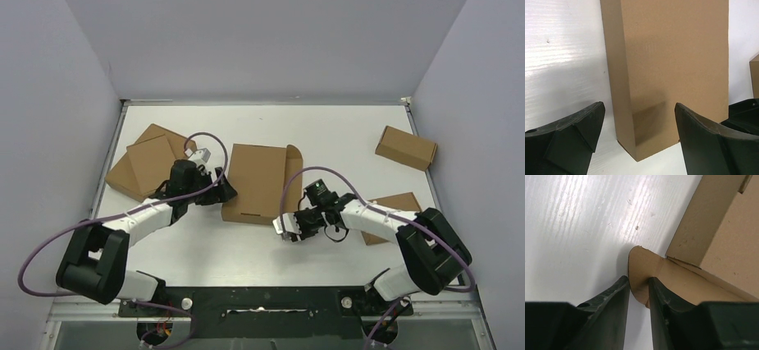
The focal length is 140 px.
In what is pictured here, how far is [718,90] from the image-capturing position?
22.4 centimetres

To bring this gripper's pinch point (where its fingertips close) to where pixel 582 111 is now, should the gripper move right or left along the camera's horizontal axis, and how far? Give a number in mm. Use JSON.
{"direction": "left", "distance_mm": 43}

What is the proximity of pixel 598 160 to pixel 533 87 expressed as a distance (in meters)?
0.122

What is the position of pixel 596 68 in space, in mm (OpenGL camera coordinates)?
(-60, 27, -182)

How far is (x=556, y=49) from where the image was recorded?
0.517 feet

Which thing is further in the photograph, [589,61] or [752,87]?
[752,87]

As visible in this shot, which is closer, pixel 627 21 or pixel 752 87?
pixel 627 21

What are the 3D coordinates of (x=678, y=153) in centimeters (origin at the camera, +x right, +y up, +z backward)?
(6.9, -12.8, -27.8)

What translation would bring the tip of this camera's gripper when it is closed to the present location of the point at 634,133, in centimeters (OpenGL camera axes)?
(-0.5, -3.1, -0.2)

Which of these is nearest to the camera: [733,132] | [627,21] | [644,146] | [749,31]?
[733,132]

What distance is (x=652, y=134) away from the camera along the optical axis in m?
0.164

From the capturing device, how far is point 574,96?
172 millimetres

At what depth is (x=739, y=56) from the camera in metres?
0.369

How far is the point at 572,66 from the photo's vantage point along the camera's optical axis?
16.7cm

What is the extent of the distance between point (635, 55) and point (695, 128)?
90 mm

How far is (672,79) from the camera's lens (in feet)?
0.565

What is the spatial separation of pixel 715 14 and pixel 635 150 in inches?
8.35

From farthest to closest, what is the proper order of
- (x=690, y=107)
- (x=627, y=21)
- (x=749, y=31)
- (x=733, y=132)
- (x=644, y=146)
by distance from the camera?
(x=749, y=31) > (x=690, y=107) > (x=644, y=146) > (x=627, y=21) > (x=733, y=132)

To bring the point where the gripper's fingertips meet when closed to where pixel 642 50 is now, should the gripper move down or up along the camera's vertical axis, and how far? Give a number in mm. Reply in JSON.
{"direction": "up", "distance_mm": 56}

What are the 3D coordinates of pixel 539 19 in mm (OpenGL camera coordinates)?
(-108, 73, -148)

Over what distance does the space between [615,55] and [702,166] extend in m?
0.132

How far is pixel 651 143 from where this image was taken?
0.165 m

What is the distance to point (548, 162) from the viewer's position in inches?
2.64

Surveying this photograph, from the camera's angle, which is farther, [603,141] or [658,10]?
[603,141]

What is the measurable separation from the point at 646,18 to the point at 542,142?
13.6 cm

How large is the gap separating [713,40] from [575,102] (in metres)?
0.205

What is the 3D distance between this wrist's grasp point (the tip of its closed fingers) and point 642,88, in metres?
0.017
